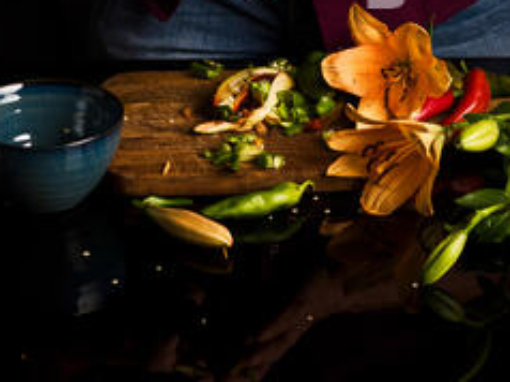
gripper aperture needed for the green chili pepper near (258, 202) (meters)? Digits only.
0.02
Quick one: the blue jeans or the green chili pepper near (258, 202), which is farther out from the camera?
blue jeans
